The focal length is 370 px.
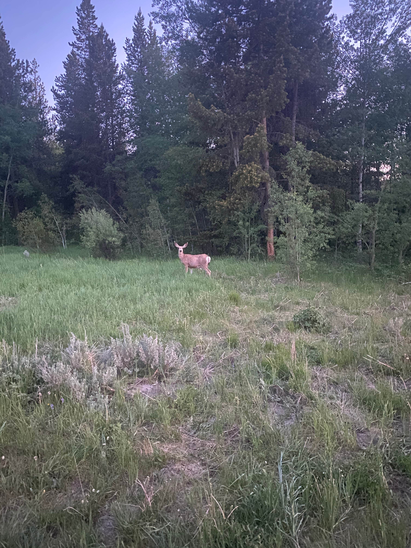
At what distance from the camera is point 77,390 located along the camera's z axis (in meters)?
3.43

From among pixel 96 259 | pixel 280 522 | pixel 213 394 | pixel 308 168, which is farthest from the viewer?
pixel 96 259

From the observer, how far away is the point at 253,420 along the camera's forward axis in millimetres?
3154

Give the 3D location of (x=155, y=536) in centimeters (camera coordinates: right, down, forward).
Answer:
(-27, 144, 204)

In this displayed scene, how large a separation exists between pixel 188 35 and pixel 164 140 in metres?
5.78

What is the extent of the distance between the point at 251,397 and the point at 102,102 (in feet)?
102

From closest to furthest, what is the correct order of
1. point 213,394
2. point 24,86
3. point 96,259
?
point 213,394
point 96,259
point 24,86

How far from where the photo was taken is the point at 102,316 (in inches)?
235

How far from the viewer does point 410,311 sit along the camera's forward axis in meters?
6.61

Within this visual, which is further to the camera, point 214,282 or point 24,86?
point 24,86

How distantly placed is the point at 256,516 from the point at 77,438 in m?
1.46

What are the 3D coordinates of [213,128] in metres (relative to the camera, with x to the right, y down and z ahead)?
(0.35, -6.22, 15.89)

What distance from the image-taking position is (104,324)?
549 centimetres

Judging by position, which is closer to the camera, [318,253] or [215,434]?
[215,434]

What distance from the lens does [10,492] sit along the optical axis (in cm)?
237

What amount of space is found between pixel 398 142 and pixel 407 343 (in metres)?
8.48

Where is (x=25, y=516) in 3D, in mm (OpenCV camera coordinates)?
(-1045, 1408, 2156)

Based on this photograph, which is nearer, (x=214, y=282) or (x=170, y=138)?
(x=214, y=282)

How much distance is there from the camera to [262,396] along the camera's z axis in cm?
358

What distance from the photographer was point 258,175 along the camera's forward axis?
14.6 metres

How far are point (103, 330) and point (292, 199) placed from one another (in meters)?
6.72

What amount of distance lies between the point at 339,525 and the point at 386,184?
10659 mm

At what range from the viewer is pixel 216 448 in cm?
282
